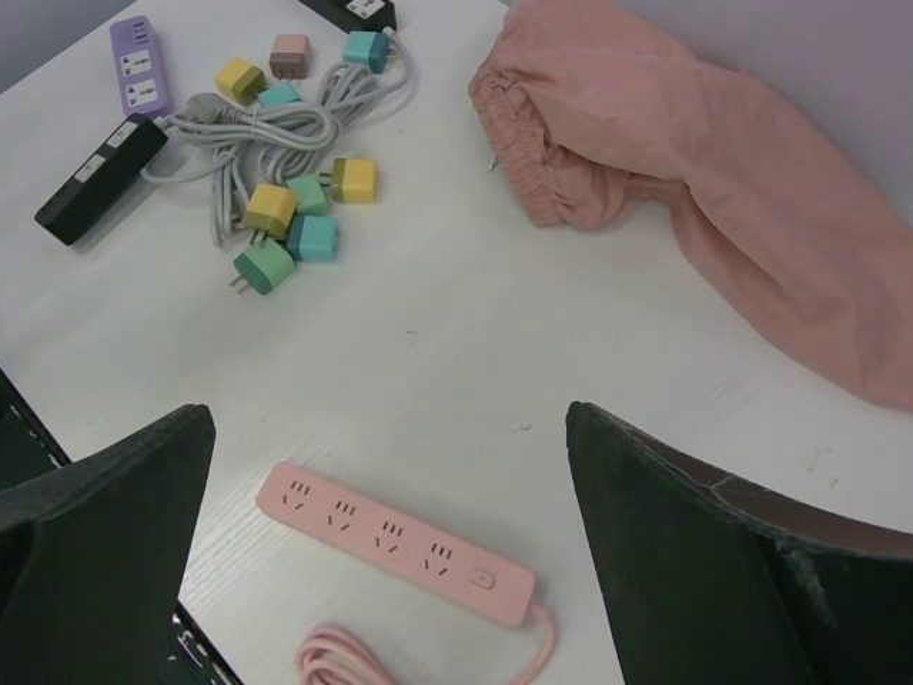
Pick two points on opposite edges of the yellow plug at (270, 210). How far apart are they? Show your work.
Actual span ≈ 4.6 cm
Endpoints: (262, 231), (280, 187)
Span in the image = √((280 − 262)² + (231 − 187)²) = 48 px
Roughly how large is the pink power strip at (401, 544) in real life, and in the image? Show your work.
Actual span ≈ 22.8 cm
Endpoints: (265, 482), (529, 603)
Span in the image = √((529 − 265)² + (603 − 482)²) = 290 px
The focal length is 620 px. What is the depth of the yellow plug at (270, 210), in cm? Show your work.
Depth = focal length × actual span / span in the image = 620 × 4.6 / 48 = 59.4 cm
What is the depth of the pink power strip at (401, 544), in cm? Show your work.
Depth = focal length × actual span / span in the image = 620 × 22.8 / 290 = 48.7 cm
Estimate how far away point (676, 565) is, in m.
0.090
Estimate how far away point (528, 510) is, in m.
0.514
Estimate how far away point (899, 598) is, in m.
0.051
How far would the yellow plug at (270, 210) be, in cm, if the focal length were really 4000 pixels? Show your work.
Depth = focal length × actual span / span in the image = 4000 × 4.6 / 48 = 383.3 cm
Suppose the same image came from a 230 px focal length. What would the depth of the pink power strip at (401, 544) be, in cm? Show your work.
Depth = focal length × actual span / span in the image = 230 × 22.8 / 290 = 18.1 cm
